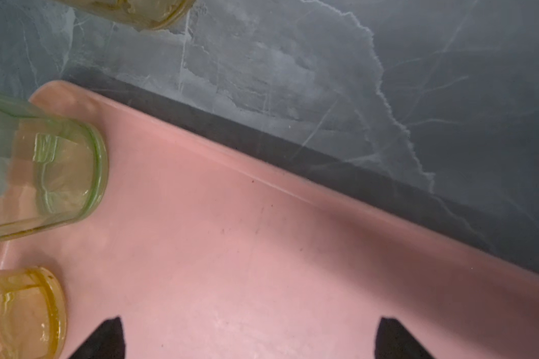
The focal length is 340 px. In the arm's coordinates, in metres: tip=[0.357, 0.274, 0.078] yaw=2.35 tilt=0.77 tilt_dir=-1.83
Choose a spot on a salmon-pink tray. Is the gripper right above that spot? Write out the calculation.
Salmon-pink tray: at (249, 273)
Going straight down, the gripper lands at: (304, 289)
Gap right in the image ≈ -0.025 m
Gap up in the image ≈ 0.004 m
Image right, in the arm's axes = (cos(yaw), sin(yaw)) = (cos(2.35), sin(2.35)) = (-0.703, 0.711)
Image up, in the arm's axes = (-sin(yaw), cos(yaw)) = (-0.711, -0.703)
Move = gap right × image right + gap up × image up = -0.025 × (-0.703, 0.711) + 0.004 × (-0.711, -0.703) = (0.015, -0.021) m
New position = tip + move = (0.357, 0.274) + (0.015, -0.021) = (0.372, 0.253) m
Length of the move = √(0.015² + (-0.021)²) = 0.026 m
Lined up (within 0.02 m)? 0.026 ≥ 0.02, so no
